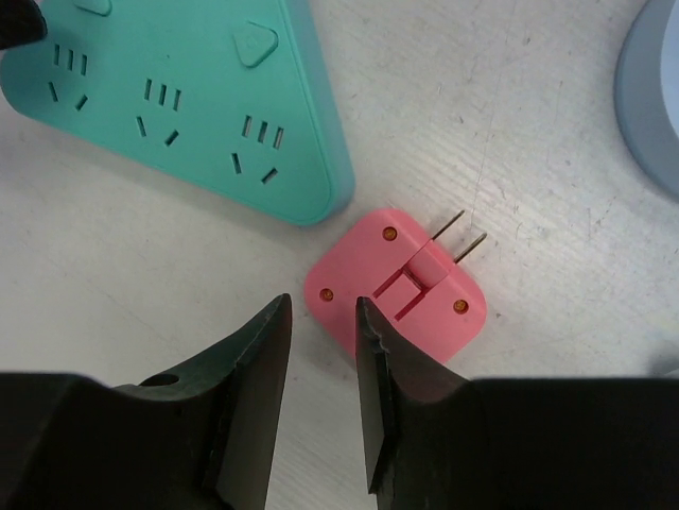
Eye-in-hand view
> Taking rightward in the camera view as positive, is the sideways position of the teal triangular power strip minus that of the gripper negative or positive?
negative
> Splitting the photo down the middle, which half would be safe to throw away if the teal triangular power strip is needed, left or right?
right
